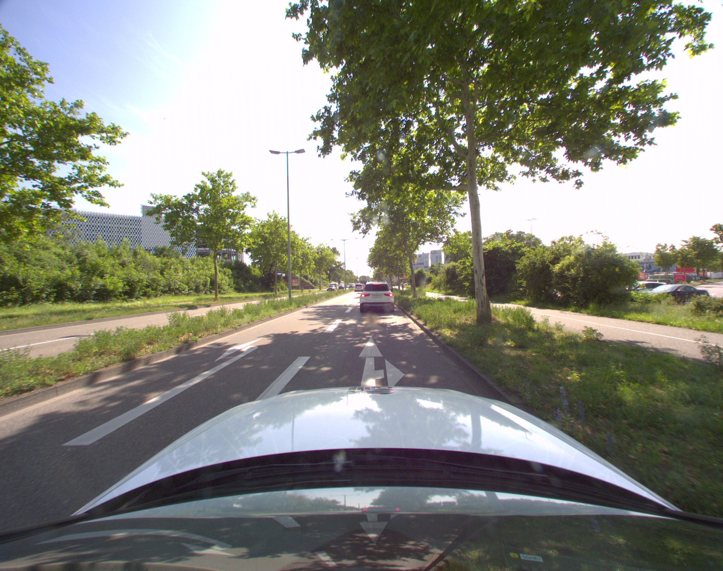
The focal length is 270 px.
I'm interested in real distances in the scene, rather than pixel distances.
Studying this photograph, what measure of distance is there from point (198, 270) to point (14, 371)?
45.0m

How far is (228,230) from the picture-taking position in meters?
24.0

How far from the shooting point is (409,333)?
8.12 m

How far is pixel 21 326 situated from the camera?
32.3 ft

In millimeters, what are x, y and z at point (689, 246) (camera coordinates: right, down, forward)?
(53414, -6102, 44750)

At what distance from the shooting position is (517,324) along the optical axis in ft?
25.5

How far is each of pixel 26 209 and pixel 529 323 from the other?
66.5 feet

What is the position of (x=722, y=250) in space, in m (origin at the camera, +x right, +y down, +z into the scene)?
(18.26, -1.69, 13.90)

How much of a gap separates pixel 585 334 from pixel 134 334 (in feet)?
35.8

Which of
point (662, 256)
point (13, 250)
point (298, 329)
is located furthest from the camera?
point (662, 256)

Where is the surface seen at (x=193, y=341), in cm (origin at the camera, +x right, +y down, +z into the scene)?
(-432, 141, 677)

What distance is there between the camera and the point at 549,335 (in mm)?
7166

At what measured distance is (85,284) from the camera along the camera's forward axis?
77.4 feet

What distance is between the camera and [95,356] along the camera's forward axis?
5065 millimetres

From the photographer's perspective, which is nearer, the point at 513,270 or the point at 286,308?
the point at 286,308

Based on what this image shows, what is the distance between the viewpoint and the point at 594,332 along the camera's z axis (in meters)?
7.55

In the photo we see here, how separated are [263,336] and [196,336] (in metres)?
1.68

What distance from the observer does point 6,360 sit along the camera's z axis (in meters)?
4.27

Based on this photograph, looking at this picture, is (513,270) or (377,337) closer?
(377,337)

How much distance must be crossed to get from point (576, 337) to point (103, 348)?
1067 cm

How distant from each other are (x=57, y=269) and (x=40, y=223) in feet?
62.6

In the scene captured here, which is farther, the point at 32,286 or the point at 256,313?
the point at 32,286

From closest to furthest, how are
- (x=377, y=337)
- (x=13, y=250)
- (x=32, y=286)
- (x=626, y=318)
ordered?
(x=377, y=337), (x=626, y=318), (x=32, y=286), (x=13, y=250)
